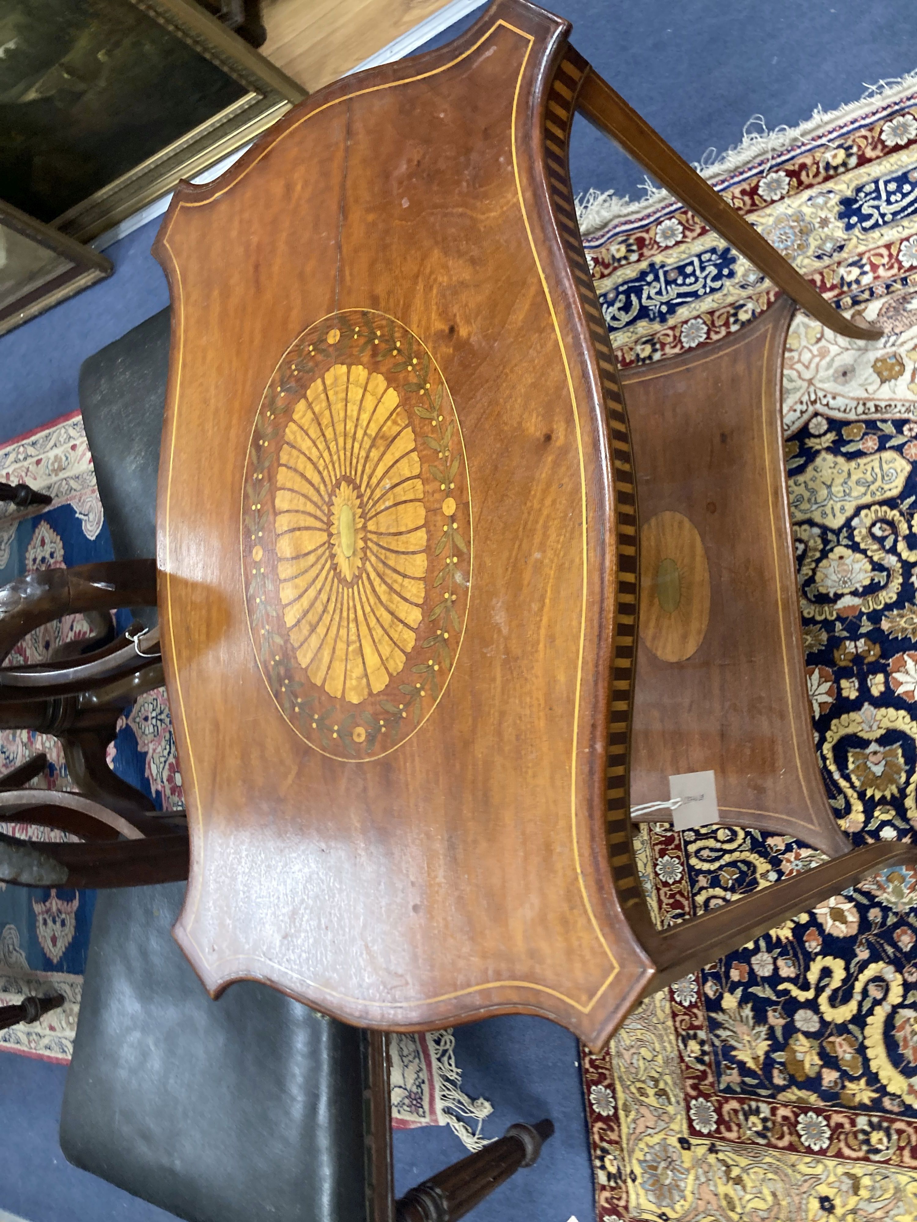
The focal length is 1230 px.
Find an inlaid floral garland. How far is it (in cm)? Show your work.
Location: (355, 533)
Endpoints: (355, 757), (359, 313)
Span in pixels = √((359 - 355)² + (757 - 313)²) = 444 px
True span ≈ 32.6 cm
Distance = focal length · true span / span in pixels = 1230 · 32.6 / 444 = 90.3 cm
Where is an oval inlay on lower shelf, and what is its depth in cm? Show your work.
Location: (673, 587)
Endpoints: (669, 511), (675, 661)
Span in pixels = √((675 - 669)² + (661 - 511)²) = 150 px
True span ≈ 14.5 cm
Distance = focal length · true span / span in pixels = 1230 · 14.5 / 150 = 118.9 cm
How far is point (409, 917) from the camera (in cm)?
84.5
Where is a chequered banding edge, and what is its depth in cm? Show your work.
Location: (624, 474)
Endpoints: (569, 47), (636, 902)
Span in pixels = √((636 - 569)² + (902 - 47)²) = 858 px
True span ≈ 54.1 cm
Distance = focal length · true span / span in pixels = 1230 · 54.1 / 858 = 77.6 cm
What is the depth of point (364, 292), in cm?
90.3
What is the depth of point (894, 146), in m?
1.237
